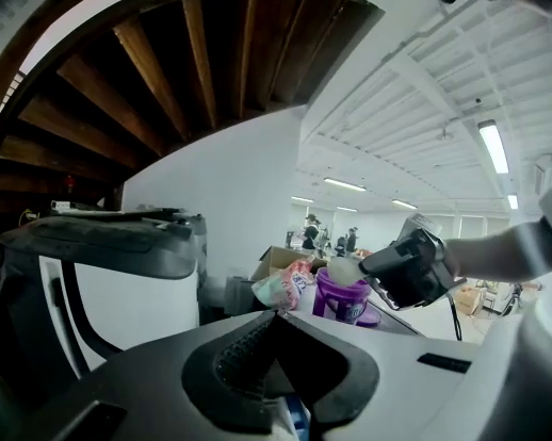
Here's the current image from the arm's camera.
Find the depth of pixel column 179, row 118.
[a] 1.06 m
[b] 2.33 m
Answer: [a]
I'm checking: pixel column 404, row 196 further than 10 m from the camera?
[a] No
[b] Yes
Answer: [a]
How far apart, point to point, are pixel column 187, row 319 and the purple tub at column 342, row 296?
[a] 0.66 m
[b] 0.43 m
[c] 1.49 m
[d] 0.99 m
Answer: [b]
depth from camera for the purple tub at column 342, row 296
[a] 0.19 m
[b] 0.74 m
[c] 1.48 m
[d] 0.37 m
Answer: [d]
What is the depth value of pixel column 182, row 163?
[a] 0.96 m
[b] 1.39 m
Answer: [b]
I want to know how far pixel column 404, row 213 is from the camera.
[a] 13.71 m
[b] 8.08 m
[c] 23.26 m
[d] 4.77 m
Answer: [d]
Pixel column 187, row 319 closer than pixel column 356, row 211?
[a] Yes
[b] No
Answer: [a]
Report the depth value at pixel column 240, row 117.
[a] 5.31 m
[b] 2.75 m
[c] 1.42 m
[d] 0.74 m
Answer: [c]
